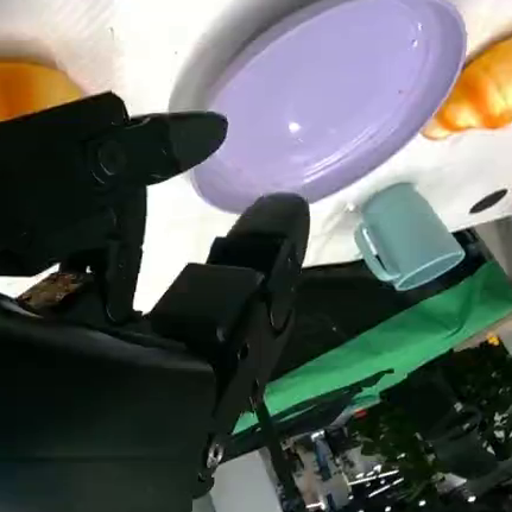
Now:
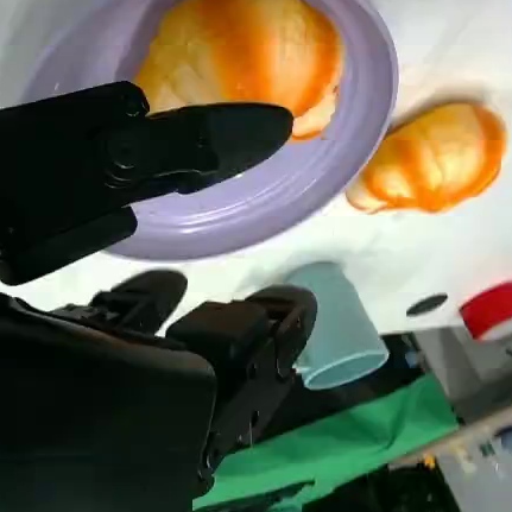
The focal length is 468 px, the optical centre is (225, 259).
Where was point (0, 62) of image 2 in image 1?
[172, 97]
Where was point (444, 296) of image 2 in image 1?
[504, 191]
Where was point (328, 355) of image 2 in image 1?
[414, 261]
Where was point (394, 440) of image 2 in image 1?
[464, 324]
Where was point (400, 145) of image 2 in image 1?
[467, 84]
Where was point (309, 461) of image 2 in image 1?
[388, 353]
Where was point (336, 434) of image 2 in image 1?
[409, 326]
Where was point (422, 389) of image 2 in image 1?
[485, 275]
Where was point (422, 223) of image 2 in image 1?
[485, 140]
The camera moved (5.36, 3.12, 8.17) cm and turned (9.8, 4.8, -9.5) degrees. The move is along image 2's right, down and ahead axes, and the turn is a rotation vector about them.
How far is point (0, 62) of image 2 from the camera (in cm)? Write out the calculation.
Same point in image 1: (172, 97)
Lens distortion: small
With the camera's turn undone = (172, 97) rotated by (-9.8, -4.8, 9.5) degrees = (155, 172)
Shift in x = 155 − 0 = 155 px
Pixels from centre = 155 − 225 = -70 px
Depth = (focal length × move right − pixels from centre × move ahead) ÷ shift = (468 × 5.36 − (-70) × 8.17) ÷ 155 = (2508.48 − (-571.9)) ÷ 155 = 3080.38 ÷ 155 = 19.9 cm
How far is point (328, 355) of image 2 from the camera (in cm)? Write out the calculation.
Same point in image 1: (414, 261)
Lens distortion: small
With the camera's turn undone = (414, 261) rotated by (-9.8, -4.8, 9.5) degrees = (364, 368)
Shift in x = 364 − 328 = 36 px
Pixels from centre = 364 − 225 = 139 px
Depth = (focal length × move right − pixels from centre × move ahead) ÷ shift = (468 × 5.36 − 139 × 8.17) ÷ 36 = (2508.48 − 1135.63) ÷ 36 = 1372.85 ÷ 36 = 38.1 cm
